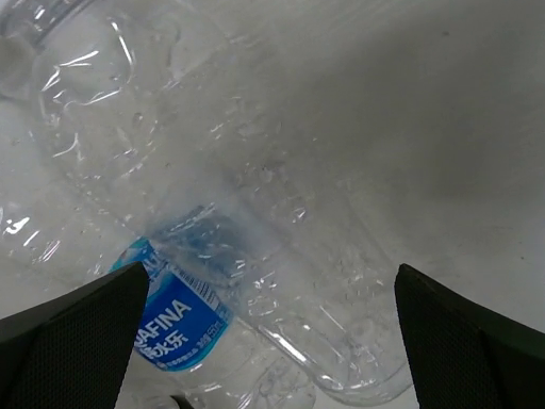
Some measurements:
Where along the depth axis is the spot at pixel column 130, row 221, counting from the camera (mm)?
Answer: 212
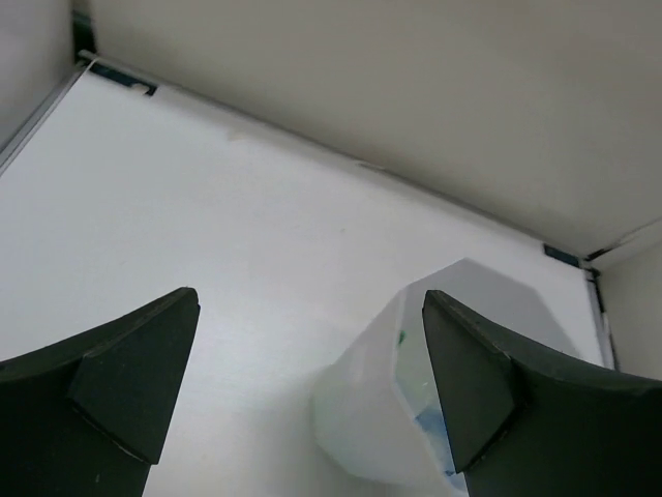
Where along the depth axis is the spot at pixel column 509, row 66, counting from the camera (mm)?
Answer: 622
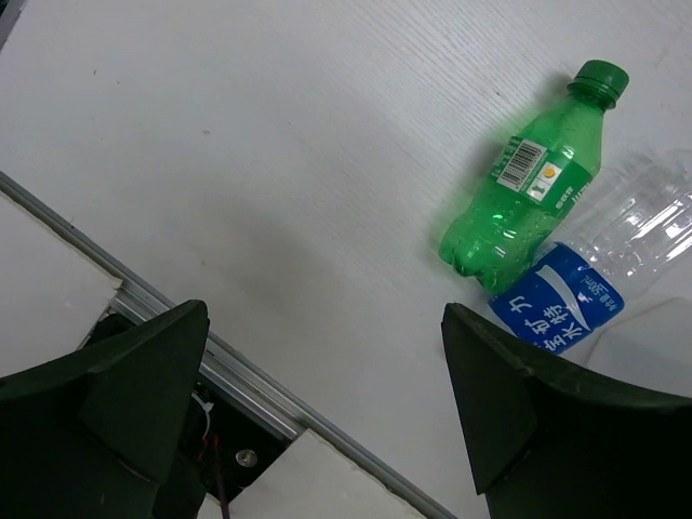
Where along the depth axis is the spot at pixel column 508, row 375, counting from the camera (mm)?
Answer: 91
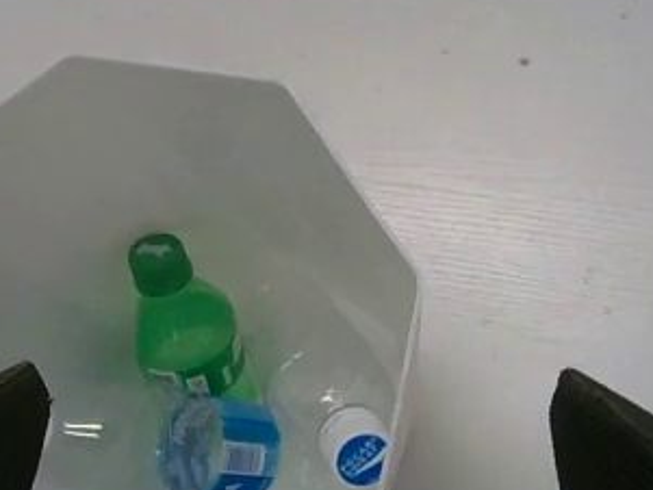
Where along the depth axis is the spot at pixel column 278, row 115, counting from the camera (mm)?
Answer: 313
